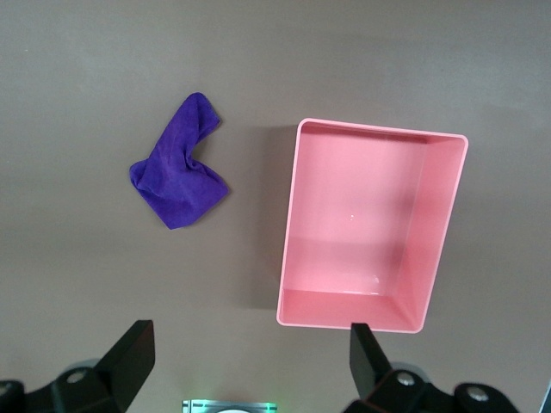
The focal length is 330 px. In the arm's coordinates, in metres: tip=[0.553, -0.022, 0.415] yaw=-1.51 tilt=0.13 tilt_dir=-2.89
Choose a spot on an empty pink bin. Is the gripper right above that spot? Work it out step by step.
Empty pink bin: pixel (343, 319)
Going straight down, the gripper lands at: (262, 184)
Offset right in the picture: about 0.131 m
Offset up in the picture: about -0.216 m
Picture right, in the arm's axes = (cos(yaw), sin(yaw)) = (cos(-1.51), sin(-1.51)) = (0.061, -0.998)
Picture up, in the arm's axes = (-sin(yaw), cos(yaw)) = (0.998, 0.061)
Move = offset right * picture right + offset up * picture up = 0.131 * (0.061, -0.998) + (-0.216) * (0.998, 0.061) = (-0.208, -0.144) m
Target = tip + move = (0.553, -0.022) + (-0.208, -0.144) = (0.345, -0.166) m
Length of the move = sqrt((-0.208)^2 + (-0.144)^2) = 0.253 m
Lined up (within 0.02 m)? 0.253 >= 0.02, so no
